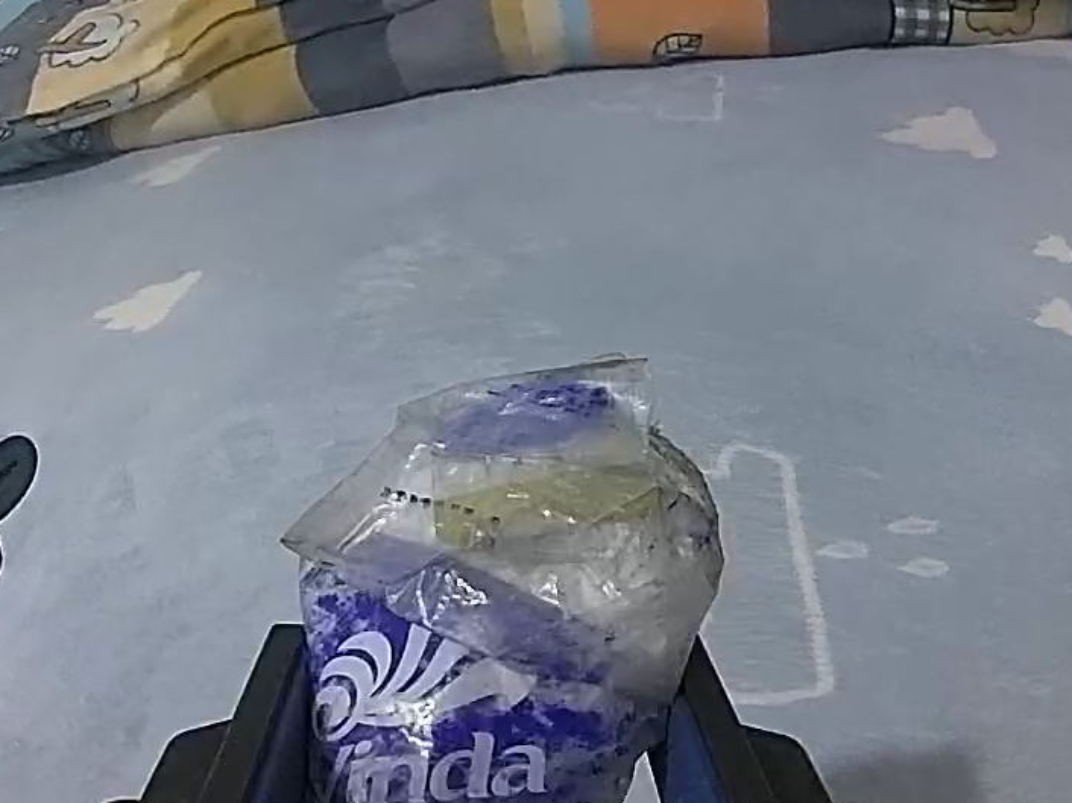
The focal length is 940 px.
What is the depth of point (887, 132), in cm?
61.1
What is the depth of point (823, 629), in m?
0.284
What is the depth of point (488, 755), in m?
0.097
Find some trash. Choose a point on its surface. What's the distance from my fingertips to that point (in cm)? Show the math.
Where the fingertips would meet: pixel (479, 662), depth ≈ 12.9 cm
Trash: pixel (513, 573), depth ≈ 10.6 cm
Forward = object depth − fingertip depth = 10.6 − 12.9 = -2.3 cm
Right of the fingertips ≈ 0.4 cm
Down from the fingertips ≈ -1.7 cm
Distance = √(forward² + right² + down²) = √((-2.3)² + 0.4² + (-1.7)²) = 2.9 cm
